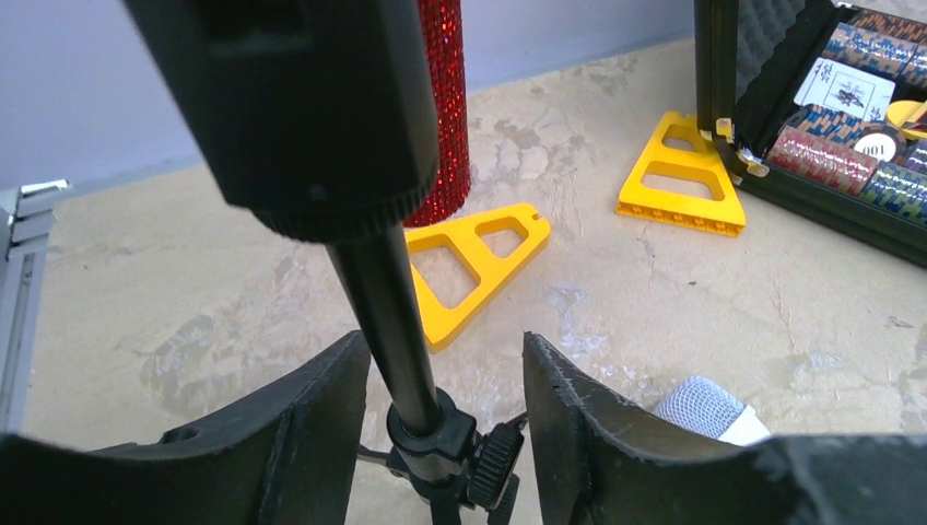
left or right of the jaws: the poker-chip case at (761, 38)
My answer: right.

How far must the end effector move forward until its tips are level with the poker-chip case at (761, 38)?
I'd say 13.3 in.

